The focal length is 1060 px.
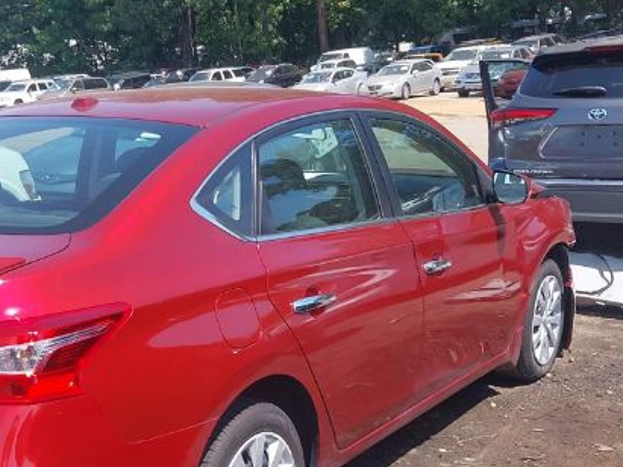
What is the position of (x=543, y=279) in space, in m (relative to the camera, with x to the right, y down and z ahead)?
(1.23, 0.25, 5.87)

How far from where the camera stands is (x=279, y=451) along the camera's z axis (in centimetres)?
357

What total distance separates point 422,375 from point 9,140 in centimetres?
194

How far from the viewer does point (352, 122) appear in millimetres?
4375

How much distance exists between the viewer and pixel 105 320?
9.43 ft

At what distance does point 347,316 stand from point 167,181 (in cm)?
90

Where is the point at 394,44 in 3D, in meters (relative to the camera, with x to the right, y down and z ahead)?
(4.33, -9.95, 58.29)

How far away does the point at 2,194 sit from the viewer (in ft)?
11.5

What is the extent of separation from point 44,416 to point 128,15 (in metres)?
56.4

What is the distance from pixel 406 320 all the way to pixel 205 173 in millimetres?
1206

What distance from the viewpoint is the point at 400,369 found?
14.1 feet

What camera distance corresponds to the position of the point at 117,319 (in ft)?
9.54

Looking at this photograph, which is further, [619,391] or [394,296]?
[619,391]

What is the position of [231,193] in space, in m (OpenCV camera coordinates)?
(-0.27, -0.13, 3.59)

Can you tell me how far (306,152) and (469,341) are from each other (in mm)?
1384

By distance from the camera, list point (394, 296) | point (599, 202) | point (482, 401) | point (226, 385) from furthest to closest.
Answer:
point (599, 202) → point (482, 401) → point (394, 296) → point (226, 385)

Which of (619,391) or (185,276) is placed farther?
(619,391)

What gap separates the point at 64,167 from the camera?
3825 millimetres

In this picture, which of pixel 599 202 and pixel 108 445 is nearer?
pixel 108 445

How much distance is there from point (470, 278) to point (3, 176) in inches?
86.2

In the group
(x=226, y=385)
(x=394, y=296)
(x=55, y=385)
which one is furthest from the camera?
(x=394, y=296)

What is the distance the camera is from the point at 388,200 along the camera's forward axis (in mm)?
4374

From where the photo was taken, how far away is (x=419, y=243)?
175 inches
